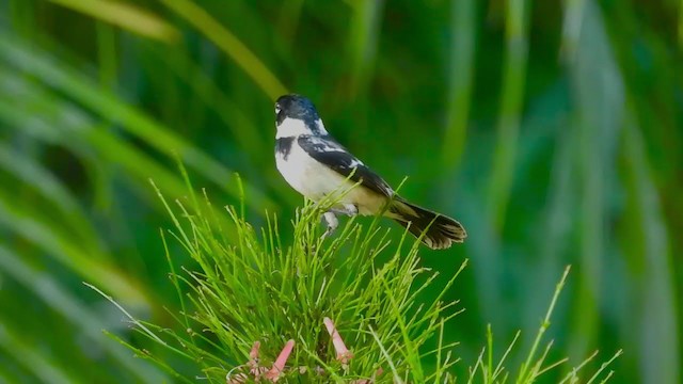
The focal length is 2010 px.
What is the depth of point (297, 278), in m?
0.812
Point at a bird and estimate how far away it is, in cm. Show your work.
Location: (348, 175)
Opposite edges: (275, 126), (446, 248)
Size in the image = √((446 − 275)² + (248 − 126)²) = 210 px
Actual size ≈ 9.7 cm
Distance = focal length × actual size / size in the image = 2010 × 9.7 / 210 = 92.8 cm
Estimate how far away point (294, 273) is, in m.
0.809
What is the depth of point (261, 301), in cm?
80.6
